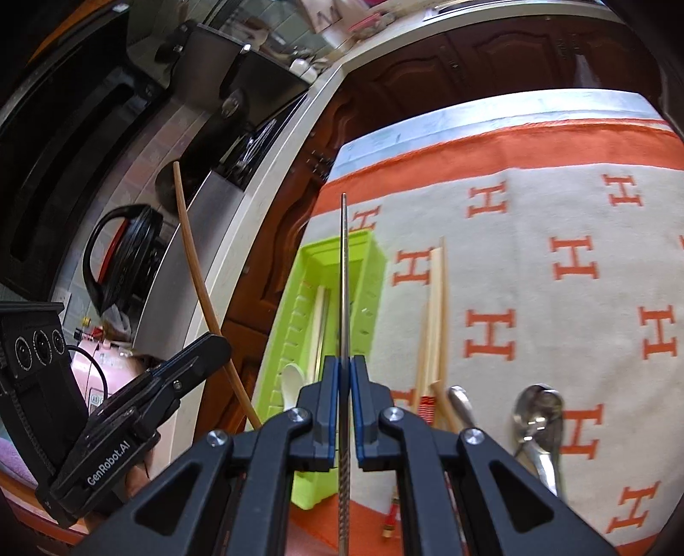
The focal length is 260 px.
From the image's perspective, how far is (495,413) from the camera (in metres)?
0.17

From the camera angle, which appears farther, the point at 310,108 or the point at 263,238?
the point at 310,108

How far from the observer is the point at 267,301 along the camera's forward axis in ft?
1.58

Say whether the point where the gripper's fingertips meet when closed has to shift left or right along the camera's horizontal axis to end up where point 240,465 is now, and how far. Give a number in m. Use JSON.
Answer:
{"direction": "left", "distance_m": 0.032}

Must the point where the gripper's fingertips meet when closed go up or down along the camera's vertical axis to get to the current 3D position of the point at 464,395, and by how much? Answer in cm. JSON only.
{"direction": "down", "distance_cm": 4.8}

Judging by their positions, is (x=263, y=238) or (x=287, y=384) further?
(x=263, y=238)

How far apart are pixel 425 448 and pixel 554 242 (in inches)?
9.06

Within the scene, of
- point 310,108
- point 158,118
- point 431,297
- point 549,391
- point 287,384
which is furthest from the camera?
point 158,118

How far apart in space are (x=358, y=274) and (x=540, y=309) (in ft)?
0.70

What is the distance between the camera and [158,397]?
95mm

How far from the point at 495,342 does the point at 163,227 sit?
3.021ft

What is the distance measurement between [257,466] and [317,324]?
10.58 inches

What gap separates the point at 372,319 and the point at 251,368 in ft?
0.96

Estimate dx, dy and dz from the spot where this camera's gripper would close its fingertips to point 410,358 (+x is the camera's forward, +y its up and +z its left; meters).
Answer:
(0.111, -0.025, -0.063)

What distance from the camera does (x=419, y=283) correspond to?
0.27m

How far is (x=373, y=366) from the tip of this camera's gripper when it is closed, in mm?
141

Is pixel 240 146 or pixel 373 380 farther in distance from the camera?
pixel 240 146

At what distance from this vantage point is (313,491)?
19.0 centimetres

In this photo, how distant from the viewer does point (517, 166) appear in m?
0.23

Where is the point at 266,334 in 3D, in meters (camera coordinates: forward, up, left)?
(0.479, -0.076, 0.146)

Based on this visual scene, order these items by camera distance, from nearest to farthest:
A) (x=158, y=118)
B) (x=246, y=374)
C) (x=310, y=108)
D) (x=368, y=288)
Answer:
(x=368, y=288) → (x=246, y=374) → (x=310, y=108) → (x=158, y=118)

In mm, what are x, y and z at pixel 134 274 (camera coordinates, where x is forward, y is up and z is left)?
(404, 41, 421)

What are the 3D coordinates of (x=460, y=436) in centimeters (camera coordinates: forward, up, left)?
(6.8, -4.4, -3.7)

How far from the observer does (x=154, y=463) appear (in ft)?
1.07

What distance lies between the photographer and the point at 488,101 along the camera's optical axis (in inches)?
11.66

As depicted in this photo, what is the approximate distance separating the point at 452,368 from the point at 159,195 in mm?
1000

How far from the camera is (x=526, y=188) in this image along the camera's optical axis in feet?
0.70
